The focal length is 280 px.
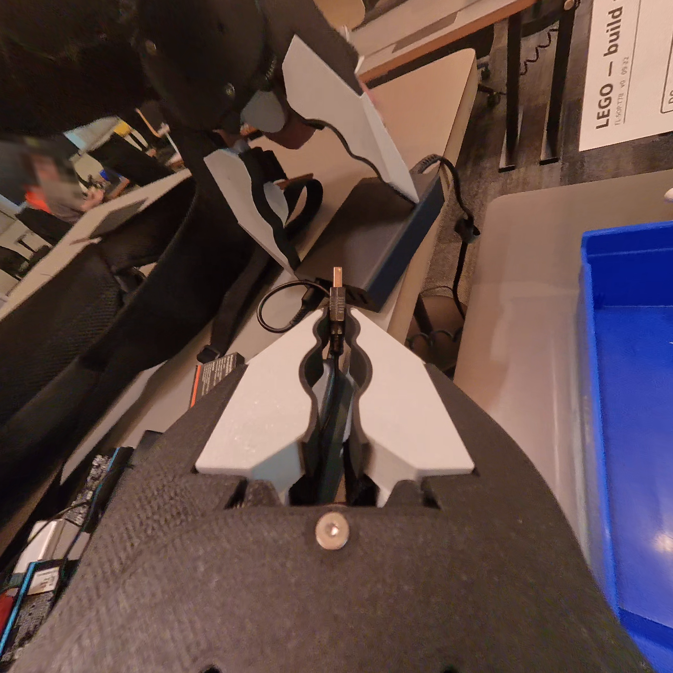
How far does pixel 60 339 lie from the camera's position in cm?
26.0

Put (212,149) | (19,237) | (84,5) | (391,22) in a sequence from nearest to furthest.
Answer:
(84,5) < (212,149) < (391,22) < (19,237)

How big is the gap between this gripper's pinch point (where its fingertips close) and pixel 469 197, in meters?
1.74

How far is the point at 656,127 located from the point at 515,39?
1.66m

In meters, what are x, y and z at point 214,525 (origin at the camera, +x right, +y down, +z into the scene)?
(-0.021, 0.033, 0.050)

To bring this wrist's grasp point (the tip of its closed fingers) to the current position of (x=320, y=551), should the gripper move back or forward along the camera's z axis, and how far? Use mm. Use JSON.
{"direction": "back", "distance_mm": 106}

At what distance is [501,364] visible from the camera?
0.32 m

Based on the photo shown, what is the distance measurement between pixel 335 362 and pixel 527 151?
1.99 metres

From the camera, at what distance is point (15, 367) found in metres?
0.25

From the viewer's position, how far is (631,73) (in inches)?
7.40

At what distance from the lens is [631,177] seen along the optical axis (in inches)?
14.29

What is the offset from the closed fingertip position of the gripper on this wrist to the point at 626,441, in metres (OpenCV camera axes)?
(0.250, 0.106, 0.092)

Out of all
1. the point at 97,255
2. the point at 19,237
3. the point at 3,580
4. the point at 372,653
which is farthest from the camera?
the point at 19,237

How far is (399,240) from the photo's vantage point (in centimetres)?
17.6

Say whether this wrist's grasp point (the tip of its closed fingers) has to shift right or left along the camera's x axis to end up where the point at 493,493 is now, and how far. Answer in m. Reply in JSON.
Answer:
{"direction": "right", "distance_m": 0.032}

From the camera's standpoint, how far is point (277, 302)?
24.4 cm

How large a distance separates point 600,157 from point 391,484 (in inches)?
75.71

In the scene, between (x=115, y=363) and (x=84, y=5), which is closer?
(x=84, y=5)

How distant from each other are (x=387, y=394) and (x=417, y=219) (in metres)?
0.14

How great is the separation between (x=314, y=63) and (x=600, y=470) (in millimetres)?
278

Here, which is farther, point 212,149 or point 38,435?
point 38,435

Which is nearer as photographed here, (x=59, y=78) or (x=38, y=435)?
(x=59, y=78)

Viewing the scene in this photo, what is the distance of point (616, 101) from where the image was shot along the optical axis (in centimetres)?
19.5

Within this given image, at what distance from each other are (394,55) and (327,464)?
1685 mm

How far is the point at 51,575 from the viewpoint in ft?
0.63

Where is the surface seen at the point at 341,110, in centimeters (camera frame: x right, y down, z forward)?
(0.3, -11.9, 14.9)

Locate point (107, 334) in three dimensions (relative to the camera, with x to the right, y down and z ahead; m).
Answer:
(-0.171, -0.001, 0.211)
